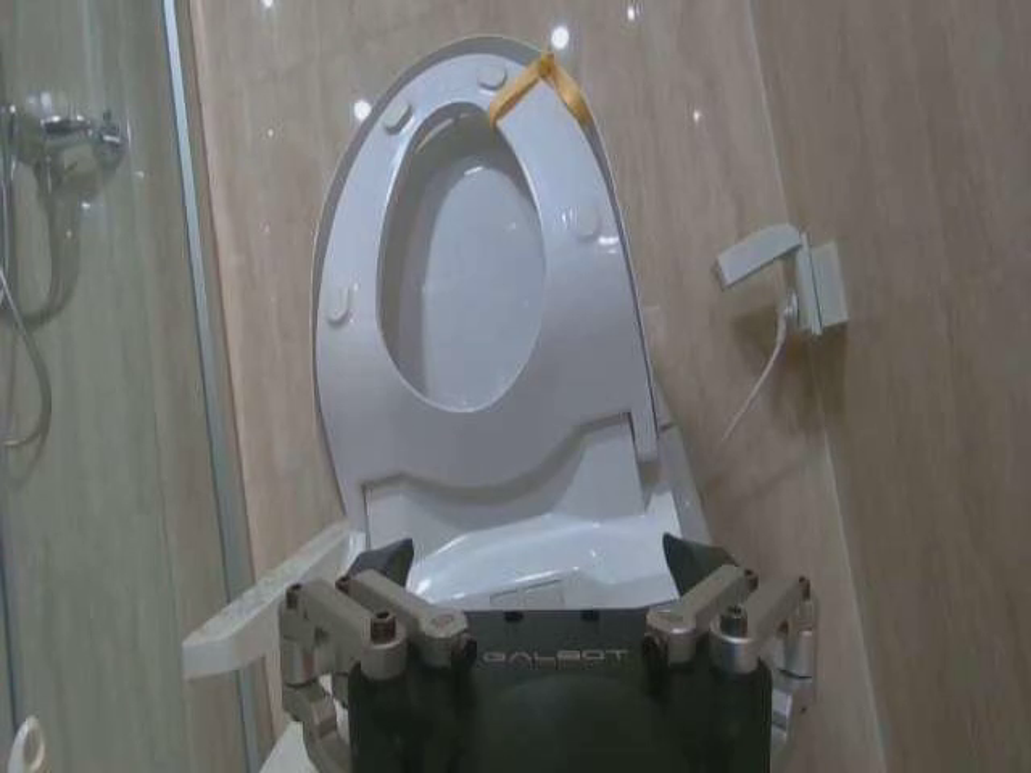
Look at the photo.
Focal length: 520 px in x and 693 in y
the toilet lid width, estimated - 0.367 metres
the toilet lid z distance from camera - 0.556 metres
